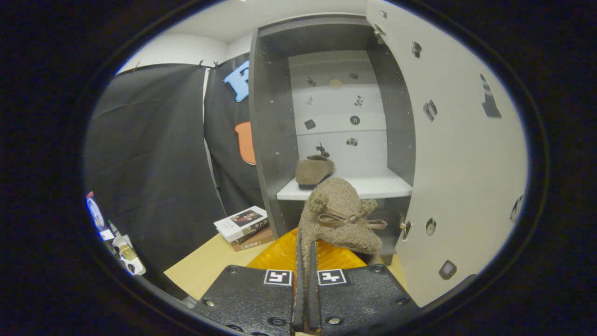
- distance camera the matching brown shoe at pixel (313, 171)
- 40.0 centimeters from the camera.
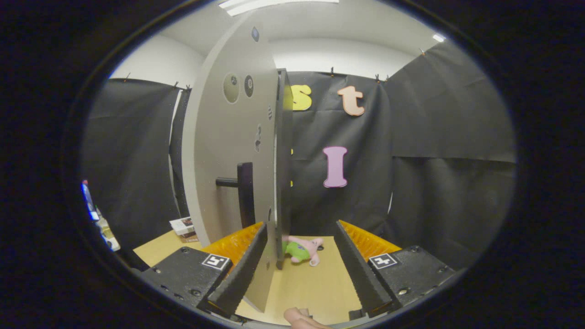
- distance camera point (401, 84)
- 64.1 centimeters from the camera.
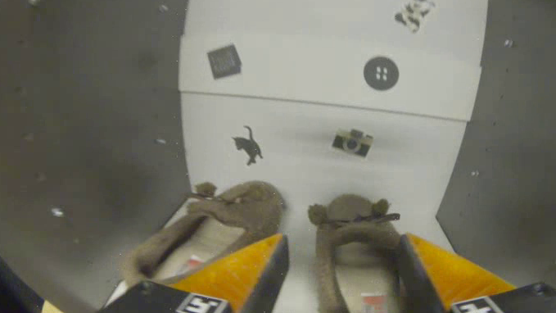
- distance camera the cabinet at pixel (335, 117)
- 27.5 centimeters from the camera.
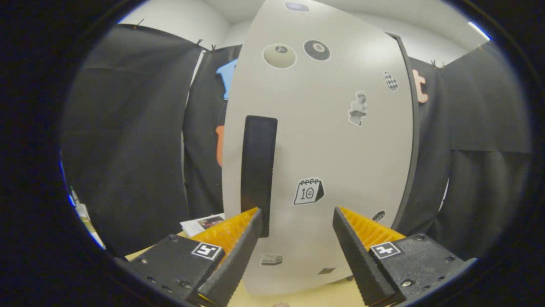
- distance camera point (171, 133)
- 87.6 centimeters from the camera.
